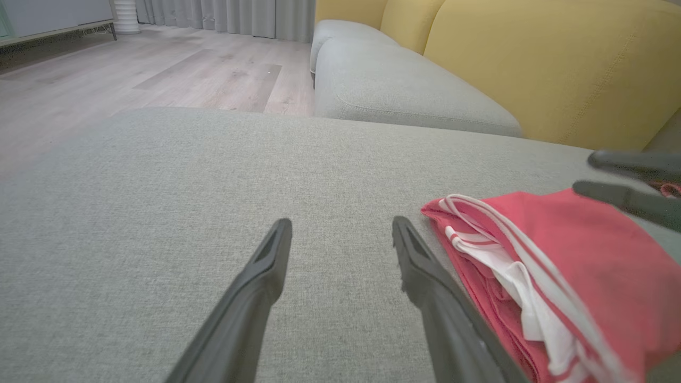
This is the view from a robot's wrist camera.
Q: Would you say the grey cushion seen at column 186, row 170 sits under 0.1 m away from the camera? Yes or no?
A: no
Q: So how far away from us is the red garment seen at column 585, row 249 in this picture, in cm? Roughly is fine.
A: around 20 cm
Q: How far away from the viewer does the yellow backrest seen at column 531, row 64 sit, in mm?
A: around 763 mm
